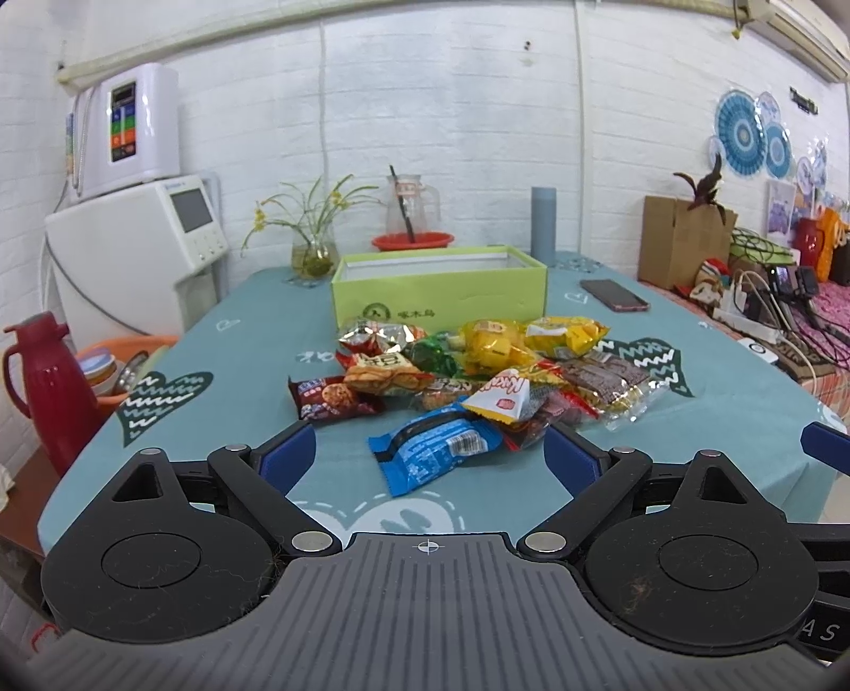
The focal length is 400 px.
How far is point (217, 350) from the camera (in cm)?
52.4
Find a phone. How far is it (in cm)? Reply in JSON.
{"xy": [614, 295], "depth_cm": 66.0}
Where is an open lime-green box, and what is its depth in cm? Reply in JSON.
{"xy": [439, 290], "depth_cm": 50.2}
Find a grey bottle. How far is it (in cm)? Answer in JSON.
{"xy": [543, 221], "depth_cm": 85.3}
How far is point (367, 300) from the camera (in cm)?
49.5
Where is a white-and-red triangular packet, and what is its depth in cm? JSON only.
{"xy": [502, 396], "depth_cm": 30.7}
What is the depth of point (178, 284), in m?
0.737
